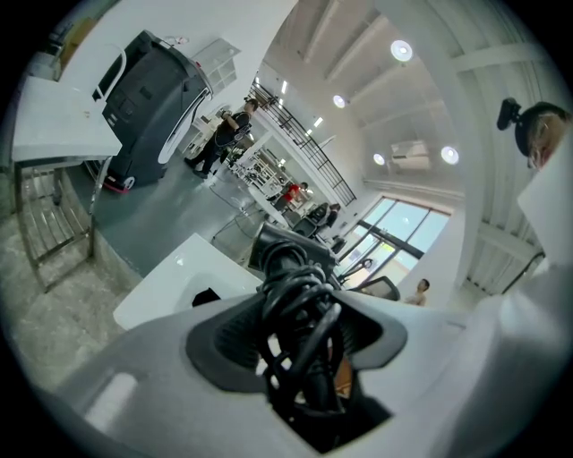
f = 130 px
Q: So how far away from us is the spot at pixel (378, 247) in this picture? Use meters. Just the number.
A: 4.63
Q: nearer the camera? the spot at pixel (404, 214) or the spot at pixel (348, 158)
A: spot at pixel (404, 214)
Q: How far is the spot at pixel (193, 182) located from the spot at pixel (348, 158)? Use meters. Just the number.
A: 6.50
Q: How far back from the lens is the spot at pixel (289, 148)? Use meters. Just the number.
A: 5.26
Q: Which is more close to camera, the spot at pixel (182, 298) or the spot at pixel (183, 262)?
A: spot at pixel (182, 298)
